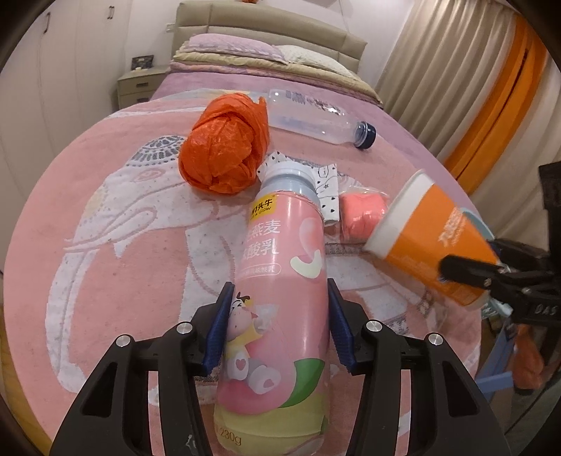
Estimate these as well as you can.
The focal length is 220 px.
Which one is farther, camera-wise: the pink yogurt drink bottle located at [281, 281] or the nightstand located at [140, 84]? nightstand
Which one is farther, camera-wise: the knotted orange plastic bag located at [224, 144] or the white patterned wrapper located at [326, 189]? white patterned wrapper
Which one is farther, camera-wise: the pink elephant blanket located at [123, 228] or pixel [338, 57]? pixel [338, 57]
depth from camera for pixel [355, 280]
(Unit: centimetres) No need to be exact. 16
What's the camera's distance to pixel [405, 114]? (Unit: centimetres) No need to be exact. 176
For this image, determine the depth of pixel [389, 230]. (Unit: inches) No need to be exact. 5
